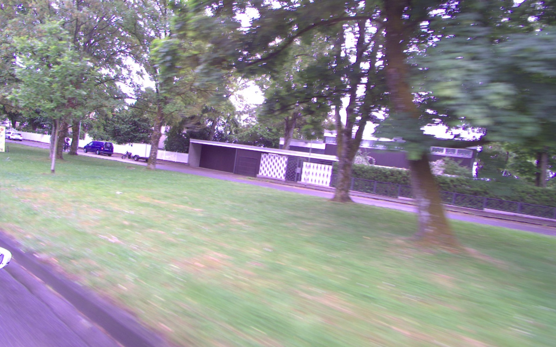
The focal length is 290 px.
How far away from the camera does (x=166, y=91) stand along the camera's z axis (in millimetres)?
6853

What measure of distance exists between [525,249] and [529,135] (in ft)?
16.3

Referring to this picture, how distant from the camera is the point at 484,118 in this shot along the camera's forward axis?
13.1ft

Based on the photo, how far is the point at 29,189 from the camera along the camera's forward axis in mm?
8215

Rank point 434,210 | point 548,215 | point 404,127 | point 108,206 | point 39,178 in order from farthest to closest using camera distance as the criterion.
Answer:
point 548,215, point 39,178, point 108,206, point 434,210, point 404,127

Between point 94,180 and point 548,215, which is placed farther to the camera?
point 548,215

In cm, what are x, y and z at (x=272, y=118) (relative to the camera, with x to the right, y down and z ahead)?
(-27, -230, 1092)

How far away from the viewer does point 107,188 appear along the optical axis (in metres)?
10.0

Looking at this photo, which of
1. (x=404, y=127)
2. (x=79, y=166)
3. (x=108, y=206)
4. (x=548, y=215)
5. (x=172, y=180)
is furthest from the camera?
(x=548, y=215)

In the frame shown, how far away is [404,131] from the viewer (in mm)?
5537

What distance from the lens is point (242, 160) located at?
108 feet

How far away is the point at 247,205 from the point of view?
1003cm

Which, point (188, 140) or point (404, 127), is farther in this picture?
point (188, 140)

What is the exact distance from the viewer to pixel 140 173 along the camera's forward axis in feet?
57.0

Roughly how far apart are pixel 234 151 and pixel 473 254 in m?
31.9

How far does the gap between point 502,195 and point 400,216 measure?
5.97 m

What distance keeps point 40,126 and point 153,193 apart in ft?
234

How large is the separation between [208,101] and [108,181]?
7568 millimetres

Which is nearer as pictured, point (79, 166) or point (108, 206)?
point (108, 206)

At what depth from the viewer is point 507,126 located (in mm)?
4613

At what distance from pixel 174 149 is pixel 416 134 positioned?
3672 centimetres

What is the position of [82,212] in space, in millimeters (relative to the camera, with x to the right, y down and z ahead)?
(-4302, 662, 6234)

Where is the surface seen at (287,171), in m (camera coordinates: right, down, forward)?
(1.06, -1.27, 36.68)
